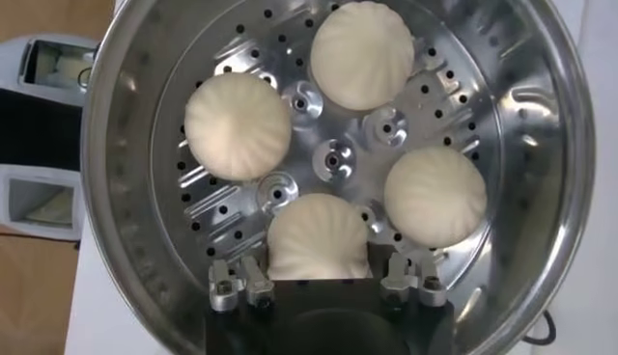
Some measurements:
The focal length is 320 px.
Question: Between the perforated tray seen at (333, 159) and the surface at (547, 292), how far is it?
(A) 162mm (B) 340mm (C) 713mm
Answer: A

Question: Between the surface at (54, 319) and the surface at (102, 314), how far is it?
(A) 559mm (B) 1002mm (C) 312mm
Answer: B

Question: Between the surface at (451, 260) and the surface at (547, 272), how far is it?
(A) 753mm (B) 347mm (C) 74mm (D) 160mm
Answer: C

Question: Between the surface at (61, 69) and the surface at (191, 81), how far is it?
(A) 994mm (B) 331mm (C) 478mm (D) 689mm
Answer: A

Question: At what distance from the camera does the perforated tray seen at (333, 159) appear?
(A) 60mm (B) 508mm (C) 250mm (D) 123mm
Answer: C

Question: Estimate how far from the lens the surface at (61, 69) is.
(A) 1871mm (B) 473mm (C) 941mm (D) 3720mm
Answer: C

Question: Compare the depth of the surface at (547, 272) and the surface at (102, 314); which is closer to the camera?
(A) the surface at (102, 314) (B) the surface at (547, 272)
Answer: B

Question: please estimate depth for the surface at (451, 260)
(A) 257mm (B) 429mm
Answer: A

